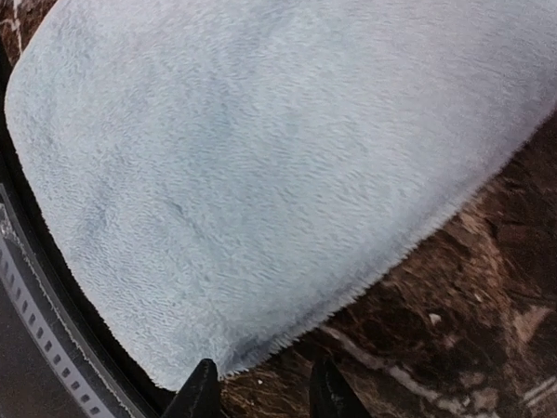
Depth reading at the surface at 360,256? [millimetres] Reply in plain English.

I'd estimate 90 mm.

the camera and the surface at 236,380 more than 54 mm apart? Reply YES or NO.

YES

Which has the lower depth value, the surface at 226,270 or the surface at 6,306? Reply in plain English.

Pretty sure it's the surface at 226,270.

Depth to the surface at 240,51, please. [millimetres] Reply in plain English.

89 mm, roughly.

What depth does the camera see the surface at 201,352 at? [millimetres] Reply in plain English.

104 mm or so.

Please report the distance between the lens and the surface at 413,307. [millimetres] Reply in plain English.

The camera is 93 mm from the surface at 413,307.

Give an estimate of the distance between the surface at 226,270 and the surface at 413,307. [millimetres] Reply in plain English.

roughly 61 mm

